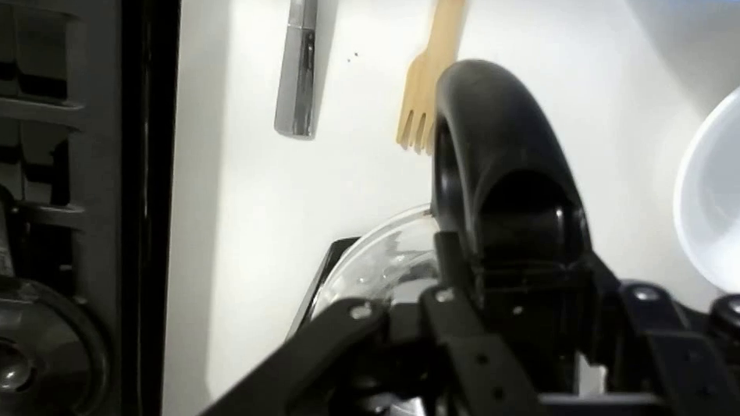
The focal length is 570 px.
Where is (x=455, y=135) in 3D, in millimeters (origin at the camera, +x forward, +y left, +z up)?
(175, -26, 22)

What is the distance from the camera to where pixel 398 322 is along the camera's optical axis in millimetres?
124

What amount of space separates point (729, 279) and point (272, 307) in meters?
0.26

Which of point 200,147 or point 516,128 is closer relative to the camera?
point 516,128

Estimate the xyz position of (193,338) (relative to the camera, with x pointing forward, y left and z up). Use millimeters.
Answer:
(357, 107, -79)

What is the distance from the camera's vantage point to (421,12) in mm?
292

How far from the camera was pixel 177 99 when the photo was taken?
0.31 metres

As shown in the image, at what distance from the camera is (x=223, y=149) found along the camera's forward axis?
1.040 ft

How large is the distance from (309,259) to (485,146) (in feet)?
0.65

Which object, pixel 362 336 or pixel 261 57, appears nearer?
pixel 362 336

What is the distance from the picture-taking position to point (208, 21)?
0.965 ft

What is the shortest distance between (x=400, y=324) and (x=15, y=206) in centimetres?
23.4

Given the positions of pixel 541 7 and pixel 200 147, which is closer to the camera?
pixel 541 7

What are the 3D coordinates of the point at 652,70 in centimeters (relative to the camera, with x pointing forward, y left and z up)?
(30.0, -15.2, 7.4)

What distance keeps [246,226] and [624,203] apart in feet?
0.71

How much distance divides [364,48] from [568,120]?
0.12 m

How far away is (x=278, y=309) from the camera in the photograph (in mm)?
350

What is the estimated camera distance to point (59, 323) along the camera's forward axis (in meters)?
0.30

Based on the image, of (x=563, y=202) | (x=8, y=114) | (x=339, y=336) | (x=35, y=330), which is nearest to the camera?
(x=339, y=336)

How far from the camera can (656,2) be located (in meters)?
0.29

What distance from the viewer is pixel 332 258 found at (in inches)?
13.14

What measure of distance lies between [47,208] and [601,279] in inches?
10.53

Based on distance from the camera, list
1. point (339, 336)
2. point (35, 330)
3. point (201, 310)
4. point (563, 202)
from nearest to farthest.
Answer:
1. point (339, 336)
2. point (563, 202)
3. point (35, 330)
4. point (201, 310)
